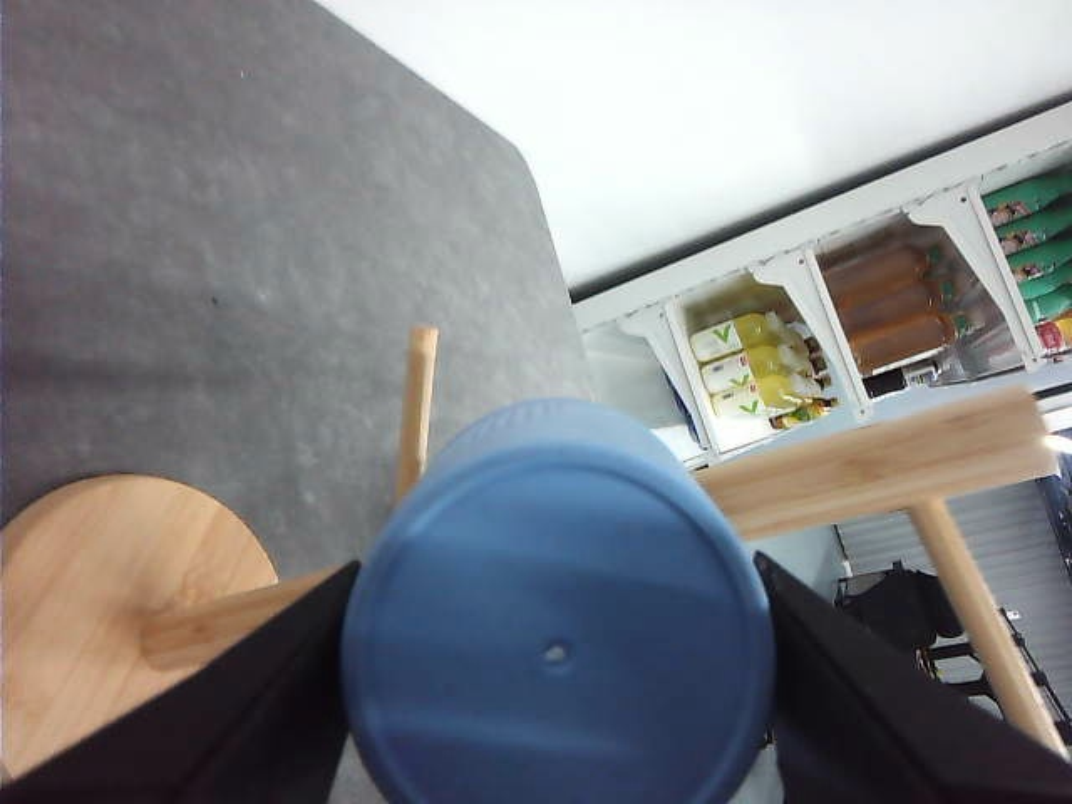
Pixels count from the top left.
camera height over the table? ~31.1cm
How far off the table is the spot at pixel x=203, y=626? ~4.7cm
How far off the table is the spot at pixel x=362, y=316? ~0.0cm
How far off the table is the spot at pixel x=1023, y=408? ~34.3cm
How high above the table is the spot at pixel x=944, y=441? ~32.3cm
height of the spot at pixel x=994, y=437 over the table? ~33.5cm
